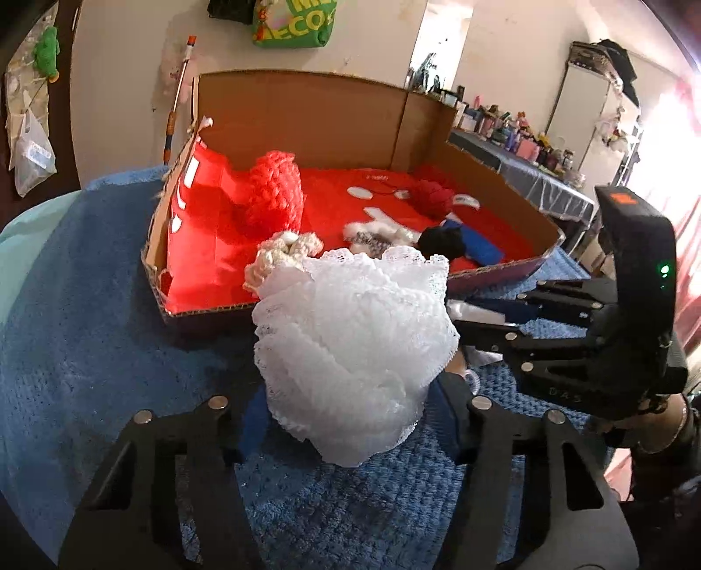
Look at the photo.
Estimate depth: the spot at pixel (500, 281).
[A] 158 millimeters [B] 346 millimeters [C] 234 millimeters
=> C
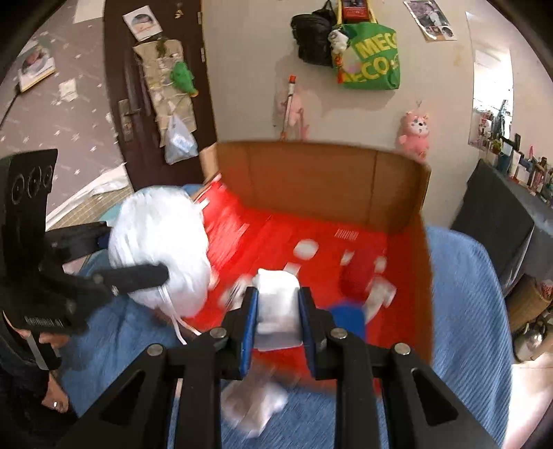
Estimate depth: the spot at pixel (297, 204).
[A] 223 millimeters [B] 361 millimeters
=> B
